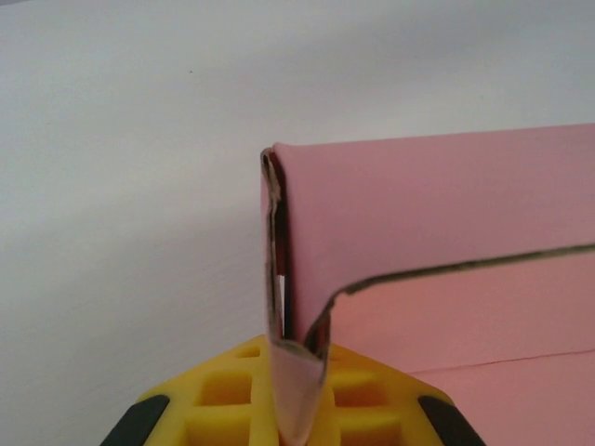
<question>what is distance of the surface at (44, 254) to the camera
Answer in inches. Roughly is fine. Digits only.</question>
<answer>7</answer>
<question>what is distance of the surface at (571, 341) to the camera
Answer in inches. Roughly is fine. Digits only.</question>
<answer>4</answer>
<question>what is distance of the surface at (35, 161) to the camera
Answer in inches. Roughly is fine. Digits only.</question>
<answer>8</answer>
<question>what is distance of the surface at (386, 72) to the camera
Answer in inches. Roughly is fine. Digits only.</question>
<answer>10</answer>
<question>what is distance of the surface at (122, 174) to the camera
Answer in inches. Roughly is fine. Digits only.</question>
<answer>8</answer>
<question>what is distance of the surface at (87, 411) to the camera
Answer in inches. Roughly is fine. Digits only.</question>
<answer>5</answer>
